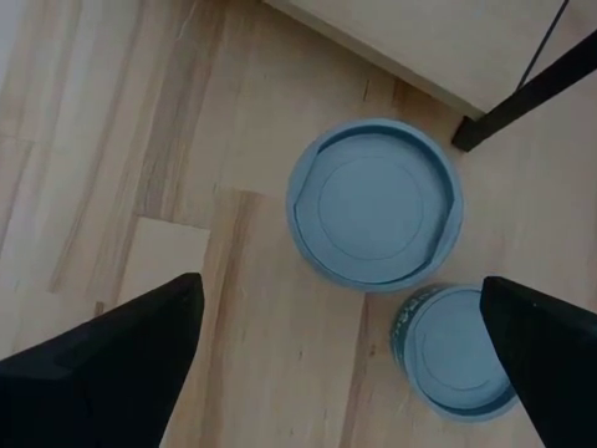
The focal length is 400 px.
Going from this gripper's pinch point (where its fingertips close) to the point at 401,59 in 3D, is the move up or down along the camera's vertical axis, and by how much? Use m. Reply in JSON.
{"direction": "up", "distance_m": 0.101}

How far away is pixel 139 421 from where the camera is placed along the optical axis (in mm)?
75

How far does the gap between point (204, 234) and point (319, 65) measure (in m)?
0.121

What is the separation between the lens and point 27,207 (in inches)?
9.27

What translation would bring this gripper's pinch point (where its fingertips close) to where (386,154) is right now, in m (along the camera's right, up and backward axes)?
(0.020, 0.047, -0.048)

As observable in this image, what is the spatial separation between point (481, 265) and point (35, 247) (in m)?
0.256

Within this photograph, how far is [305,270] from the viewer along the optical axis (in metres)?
0.230

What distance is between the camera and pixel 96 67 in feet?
0.801

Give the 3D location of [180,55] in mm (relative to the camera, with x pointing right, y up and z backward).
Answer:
(-70, 101, -244)

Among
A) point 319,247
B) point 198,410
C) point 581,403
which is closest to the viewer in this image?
point 581,403

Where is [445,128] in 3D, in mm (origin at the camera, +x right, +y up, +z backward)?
(88, 57, -237)

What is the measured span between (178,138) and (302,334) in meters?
0.134

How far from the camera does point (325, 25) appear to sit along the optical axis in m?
0.203

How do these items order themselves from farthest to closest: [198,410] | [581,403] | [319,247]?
[198,410]
[319,247]
[581,403]

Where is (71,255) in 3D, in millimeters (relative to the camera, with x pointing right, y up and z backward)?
(-129, -18, -232)

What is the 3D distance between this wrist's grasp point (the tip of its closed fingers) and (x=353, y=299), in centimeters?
12.3

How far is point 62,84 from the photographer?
243mm

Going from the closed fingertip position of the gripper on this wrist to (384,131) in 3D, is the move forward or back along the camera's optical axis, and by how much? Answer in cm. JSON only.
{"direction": "forward", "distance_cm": 4.5}

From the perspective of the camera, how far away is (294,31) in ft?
0.804

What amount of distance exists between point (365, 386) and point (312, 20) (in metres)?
0.197

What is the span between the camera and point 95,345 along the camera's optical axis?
2.58 inches

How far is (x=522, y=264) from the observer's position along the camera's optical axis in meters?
0.229

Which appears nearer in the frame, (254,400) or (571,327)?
(571,327)

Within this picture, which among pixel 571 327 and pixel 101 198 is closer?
pixel 571 327

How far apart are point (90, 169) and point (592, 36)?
0.799ft

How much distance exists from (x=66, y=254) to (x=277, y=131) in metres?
0.140

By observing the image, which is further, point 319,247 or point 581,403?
point 319,247
